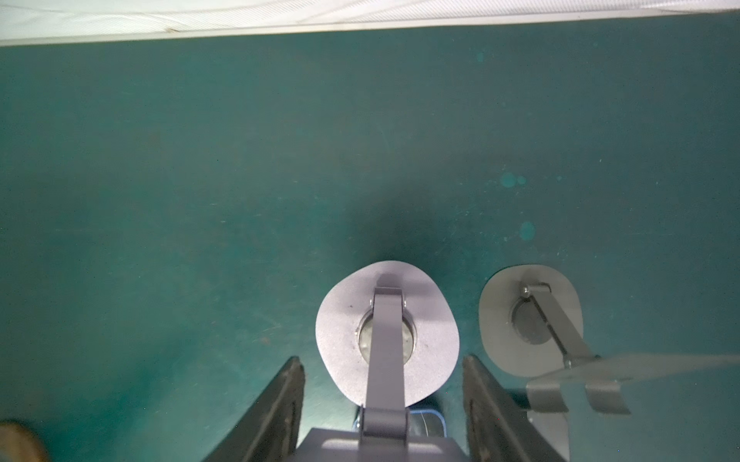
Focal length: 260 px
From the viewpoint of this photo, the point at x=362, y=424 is seventy-eight millimetres away.
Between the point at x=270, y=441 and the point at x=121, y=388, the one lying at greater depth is the point at x=121, y=388.
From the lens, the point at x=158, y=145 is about two hundred thirty-five millimetres away.
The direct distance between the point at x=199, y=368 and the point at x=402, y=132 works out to two hundred fifty-four millimetres.
